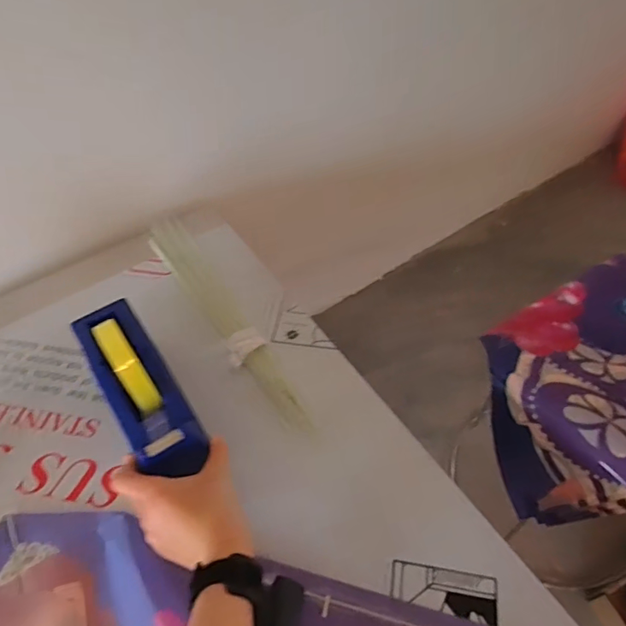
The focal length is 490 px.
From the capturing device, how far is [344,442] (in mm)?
553

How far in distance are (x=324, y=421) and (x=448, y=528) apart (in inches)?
6.70

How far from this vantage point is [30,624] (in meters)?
0.447

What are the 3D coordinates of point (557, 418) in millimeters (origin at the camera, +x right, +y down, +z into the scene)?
(289, 125, 583)

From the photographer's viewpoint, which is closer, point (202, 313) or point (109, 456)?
point (109, 456)

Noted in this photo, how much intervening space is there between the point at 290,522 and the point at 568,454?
0.333 metres

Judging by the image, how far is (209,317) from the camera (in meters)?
0.627

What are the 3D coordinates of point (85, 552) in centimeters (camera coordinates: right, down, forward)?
(-22.0, 23.1, 47.7)

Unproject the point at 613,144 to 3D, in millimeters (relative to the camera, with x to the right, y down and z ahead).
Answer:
(1047, -589, 1720)

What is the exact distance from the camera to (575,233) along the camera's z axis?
1.506 m

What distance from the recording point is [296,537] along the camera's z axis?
535mm

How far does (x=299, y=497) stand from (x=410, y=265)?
89.0 centimetres

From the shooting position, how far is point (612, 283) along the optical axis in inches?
28.25

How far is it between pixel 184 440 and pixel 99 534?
0.483ft

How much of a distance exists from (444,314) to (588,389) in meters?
0.739

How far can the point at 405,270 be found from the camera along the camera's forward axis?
4.336 ft

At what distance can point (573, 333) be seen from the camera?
2.132ft

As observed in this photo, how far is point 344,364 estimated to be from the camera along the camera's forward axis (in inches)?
23.34

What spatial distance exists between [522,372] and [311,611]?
368 millimetres

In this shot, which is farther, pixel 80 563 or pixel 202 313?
pixel 202 313

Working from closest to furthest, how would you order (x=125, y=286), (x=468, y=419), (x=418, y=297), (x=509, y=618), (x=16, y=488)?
(x=509, y=618), (x=16, y=488), (x=125, y=286), (x=468, y=419), (x=418, y=297)

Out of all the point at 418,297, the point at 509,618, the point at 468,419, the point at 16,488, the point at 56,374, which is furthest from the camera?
the point at 418,297

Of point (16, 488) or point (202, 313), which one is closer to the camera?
point (16, 488)
